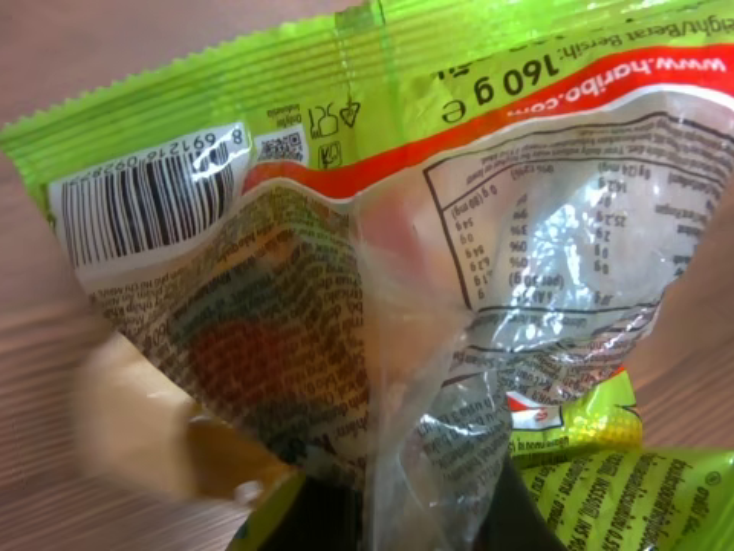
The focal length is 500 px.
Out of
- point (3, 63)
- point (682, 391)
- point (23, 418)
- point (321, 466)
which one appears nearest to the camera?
point (321, 466)

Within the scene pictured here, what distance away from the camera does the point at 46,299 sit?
0.232 metres

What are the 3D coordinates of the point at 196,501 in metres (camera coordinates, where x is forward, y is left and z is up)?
(0.259, 0.086, -0.115)

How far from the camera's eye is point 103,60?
0.223 metres

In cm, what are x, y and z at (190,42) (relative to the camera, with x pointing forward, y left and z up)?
(22.9, 7.9, 10.5)

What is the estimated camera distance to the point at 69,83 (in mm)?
222

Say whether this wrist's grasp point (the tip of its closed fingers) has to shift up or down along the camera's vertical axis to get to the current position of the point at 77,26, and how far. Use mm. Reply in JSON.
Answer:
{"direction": "up", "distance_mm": 140}

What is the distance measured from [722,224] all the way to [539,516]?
33.1 centimetres

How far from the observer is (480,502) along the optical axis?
6.3cm

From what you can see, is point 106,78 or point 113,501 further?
point 113,501

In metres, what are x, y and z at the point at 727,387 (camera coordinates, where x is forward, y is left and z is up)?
(0.328, -0.254, -0.079)

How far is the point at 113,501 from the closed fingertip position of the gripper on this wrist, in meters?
0.217

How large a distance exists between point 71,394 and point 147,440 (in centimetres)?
4.0

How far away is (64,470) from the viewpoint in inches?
9.60

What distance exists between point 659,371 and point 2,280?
0.367 metres

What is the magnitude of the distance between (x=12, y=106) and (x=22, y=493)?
17.4cm

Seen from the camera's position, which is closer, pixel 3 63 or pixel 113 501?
pixel 3 63

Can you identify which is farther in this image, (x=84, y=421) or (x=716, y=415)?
(x=716, y=415)

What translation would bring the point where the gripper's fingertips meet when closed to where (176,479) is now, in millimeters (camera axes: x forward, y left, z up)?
(158, 101, -67)

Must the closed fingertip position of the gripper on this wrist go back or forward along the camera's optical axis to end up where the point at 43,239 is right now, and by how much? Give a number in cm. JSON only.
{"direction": "forward", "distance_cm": 13.4}

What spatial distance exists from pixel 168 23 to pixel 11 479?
0.220 metres

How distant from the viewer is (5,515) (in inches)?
9.51

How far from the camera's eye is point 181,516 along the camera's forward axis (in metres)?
0.259

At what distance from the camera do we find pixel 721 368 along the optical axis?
0.324m

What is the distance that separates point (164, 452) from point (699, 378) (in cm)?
33.5

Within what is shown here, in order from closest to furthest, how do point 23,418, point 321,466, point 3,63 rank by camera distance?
1. point 321,466
2. point 3,63
3. point 23,418

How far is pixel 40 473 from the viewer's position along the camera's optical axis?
0.242 m
